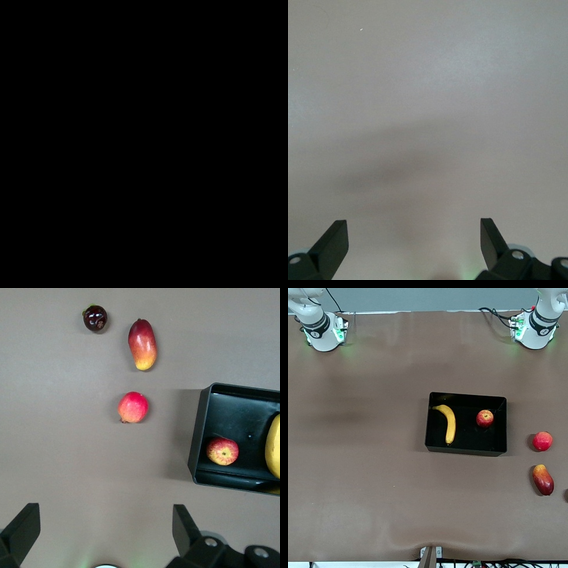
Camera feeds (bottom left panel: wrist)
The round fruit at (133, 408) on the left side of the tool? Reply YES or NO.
NO
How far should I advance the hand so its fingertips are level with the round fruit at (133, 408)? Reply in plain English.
40.0 centimeters more.
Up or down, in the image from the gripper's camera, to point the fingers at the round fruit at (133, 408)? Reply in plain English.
Shift up.
